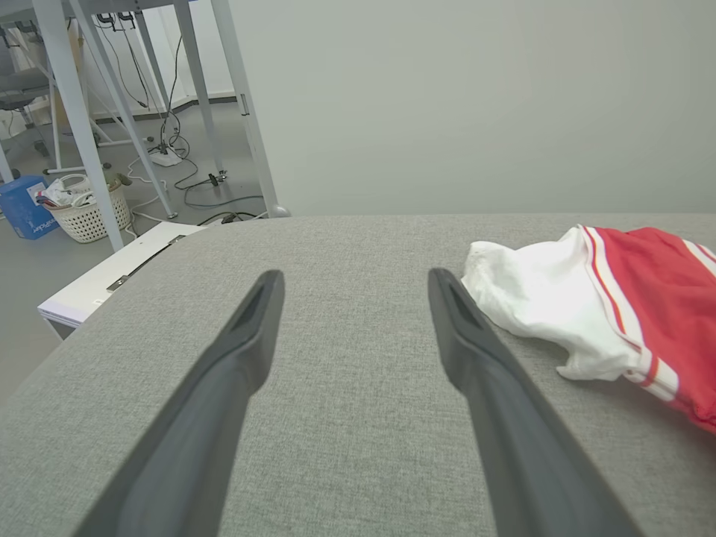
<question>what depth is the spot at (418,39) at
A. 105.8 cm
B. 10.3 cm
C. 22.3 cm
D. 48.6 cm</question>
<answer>D</answer>
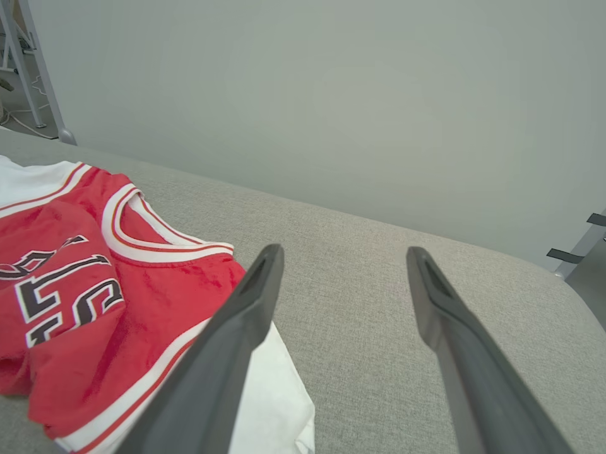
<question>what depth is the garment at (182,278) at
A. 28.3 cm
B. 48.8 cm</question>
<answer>A</answer>
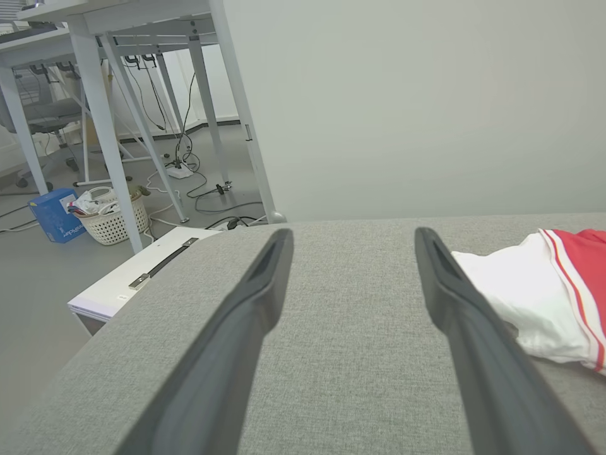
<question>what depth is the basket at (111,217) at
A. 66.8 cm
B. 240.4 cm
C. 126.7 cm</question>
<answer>C</answer>
